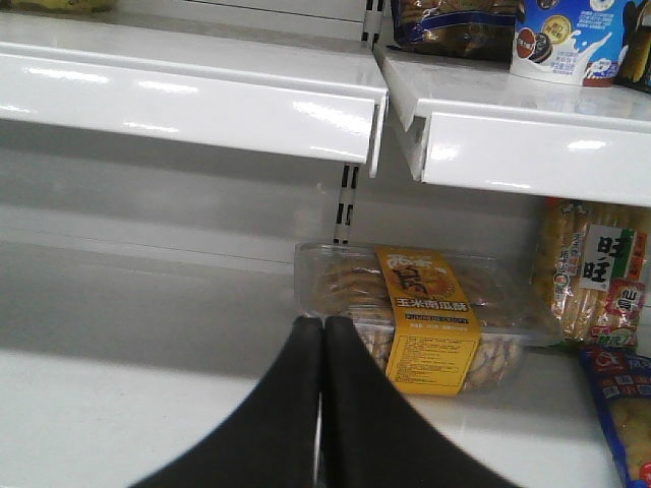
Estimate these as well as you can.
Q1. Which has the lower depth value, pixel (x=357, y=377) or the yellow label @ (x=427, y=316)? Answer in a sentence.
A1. Between pixel (x=357, y=377) and the yellow label @ (x=427, y=316), the one closer to the camera is pixel (x=357, y=377).

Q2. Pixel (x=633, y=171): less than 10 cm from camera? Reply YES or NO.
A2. NO

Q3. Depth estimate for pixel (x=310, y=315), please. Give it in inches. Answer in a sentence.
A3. Pixel (x=310, y=315) appears at a camera distance of 17.0 in.

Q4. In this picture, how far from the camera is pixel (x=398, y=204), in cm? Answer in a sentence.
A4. The camera sees pixel (x=398, y=204) at a depth of 61.4 cm.

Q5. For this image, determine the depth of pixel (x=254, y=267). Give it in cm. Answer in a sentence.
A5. Relative to the camera, pixel (x=254, y=267) sits at a depth of 65.7 cm.

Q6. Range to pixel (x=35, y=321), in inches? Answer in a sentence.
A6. Pixel (x=35, y=321) lies at roughly 20.6 in from the camera.

